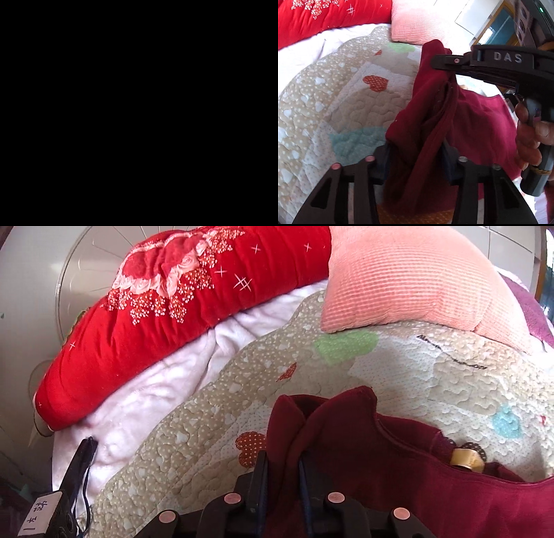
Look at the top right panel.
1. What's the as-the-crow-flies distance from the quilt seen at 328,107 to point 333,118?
19 mm.
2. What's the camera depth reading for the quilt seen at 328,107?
118 mm.
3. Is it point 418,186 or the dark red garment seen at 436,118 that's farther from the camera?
The dark red garment seen at 436,118.
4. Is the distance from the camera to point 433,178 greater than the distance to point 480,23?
No.
